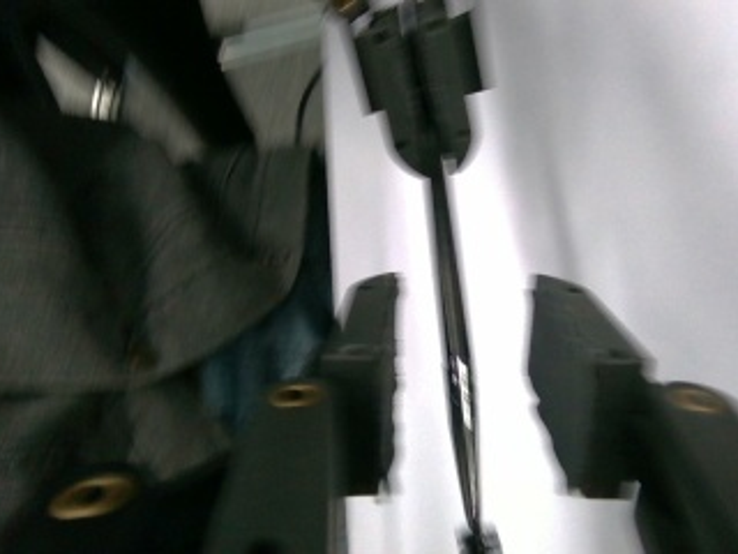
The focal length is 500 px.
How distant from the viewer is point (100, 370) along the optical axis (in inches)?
9.68

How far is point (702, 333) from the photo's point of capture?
0.175 m

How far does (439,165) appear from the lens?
11.7 centimetres

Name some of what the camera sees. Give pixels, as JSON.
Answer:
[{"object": "rod", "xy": [450, 312]}]

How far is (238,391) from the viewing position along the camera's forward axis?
0.301 m

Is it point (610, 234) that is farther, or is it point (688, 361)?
point (610, 234)

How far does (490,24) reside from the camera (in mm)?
249

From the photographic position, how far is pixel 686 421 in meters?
0.066

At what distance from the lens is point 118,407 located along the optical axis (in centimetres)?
25.7

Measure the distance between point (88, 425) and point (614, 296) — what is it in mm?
249

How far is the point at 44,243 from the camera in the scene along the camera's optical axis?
0.253 m

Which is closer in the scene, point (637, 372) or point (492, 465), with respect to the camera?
point (637, 372)

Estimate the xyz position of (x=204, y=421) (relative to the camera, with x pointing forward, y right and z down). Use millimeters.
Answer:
(268, -85, 75)

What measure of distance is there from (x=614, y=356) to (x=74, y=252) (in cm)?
26.4

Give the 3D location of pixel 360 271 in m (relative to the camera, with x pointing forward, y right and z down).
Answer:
(0.228, -0.003, -0.003)

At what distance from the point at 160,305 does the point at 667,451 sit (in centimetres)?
26.1

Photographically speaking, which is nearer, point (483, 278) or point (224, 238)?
point (483, 278)

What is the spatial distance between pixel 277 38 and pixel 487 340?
1.071 m
